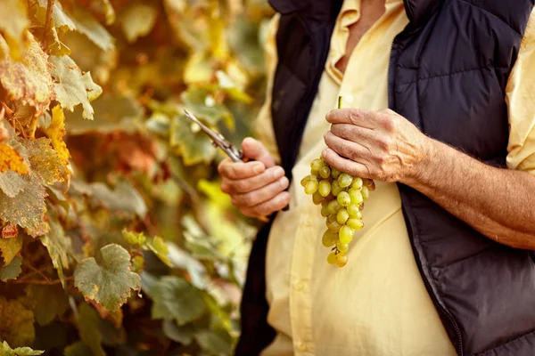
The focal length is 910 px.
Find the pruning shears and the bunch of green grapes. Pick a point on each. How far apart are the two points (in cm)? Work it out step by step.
Pruning shears: at (218, 140), depth ≈ 107.9 cm
Bunch of green grapes: at (337, 206), depth ≈ 95.4 cm
Offset in the image plane ≈ 15.2 cm
Depth offset = 107.9 - 95.4 = 12.5 cm
Distance = √(offset in the image plane² + depth offset²) = √(15.2² + 12.5²) = 19.7 cm
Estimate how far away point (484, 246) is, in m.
1.001
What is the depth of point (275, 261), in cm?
112.9
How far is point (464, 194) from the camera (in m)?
0.969
